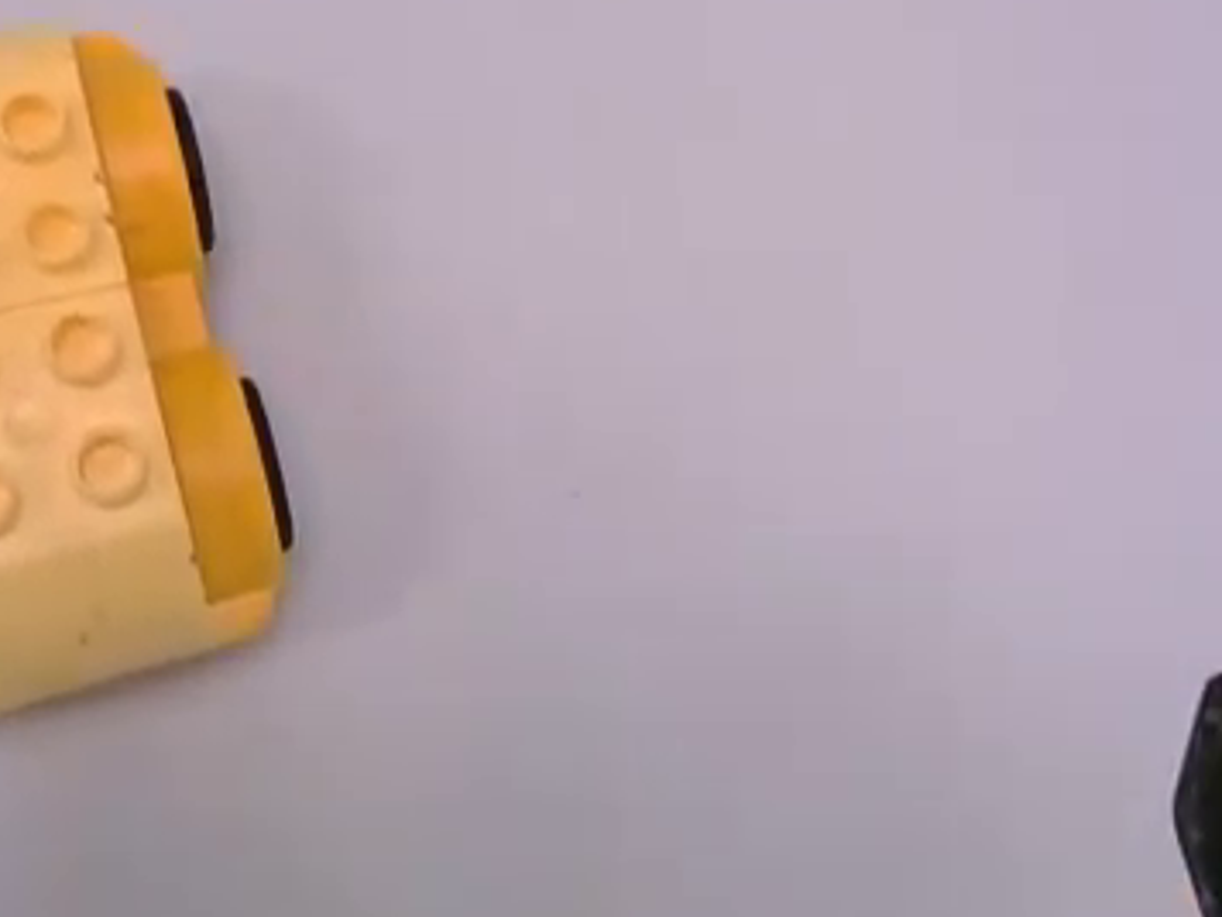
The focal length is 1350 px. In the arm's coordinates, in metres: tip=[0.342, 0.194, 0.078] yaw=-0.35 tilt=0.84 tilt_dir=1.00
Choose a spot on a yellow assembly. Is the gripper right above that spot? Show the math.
Yellow assembly: at (49, 510)
Where the gripper would land: (355, 772)
Error right in the picture ~ -0.043 m
Error up in the picture ~ 0.030 m
Picture right, in the arm's axes = (cos(yaw), sin(yaw)) = (cos(-0.35), sin(-0.35)) = (0.939, -0.343)
Picture up, in the arm's axes = (-sin(yaw), cos(yaw)) = (0.343, 0.939)
Move = error right * picture right + error up * picture up = -0.043 * (0.939, -0.343) + 0.030 * (0.343, 0.939) = (-0.030, 0.043) m
New position = tip + move = (0.342, 0.194) + (-0.030, 0.043) = (0.312, 0.237) m
Length of the move = sqrt((-0.030)**2 + 0.043**2) = 0.052 m
Lined up (within 0.02 m)? 0.052 >= 0.02, so no
